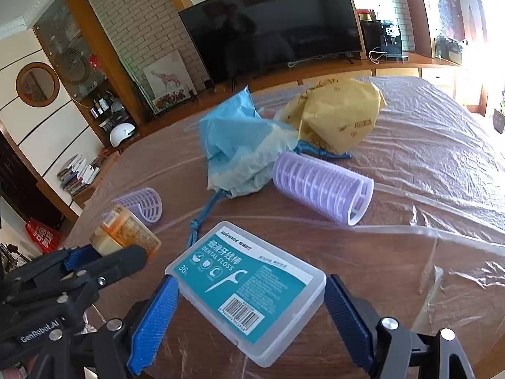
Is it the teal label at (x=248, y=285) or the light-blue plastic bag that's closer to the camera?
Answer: The teal label is closer.
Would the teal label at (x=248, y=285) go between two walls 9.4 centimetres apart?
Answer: Yes
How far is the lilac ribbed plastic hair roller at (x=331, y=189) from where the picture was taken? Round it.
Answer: The camera is 14 centimetres from the lilac ribbed plastic hair roller at (x=331, y=189).
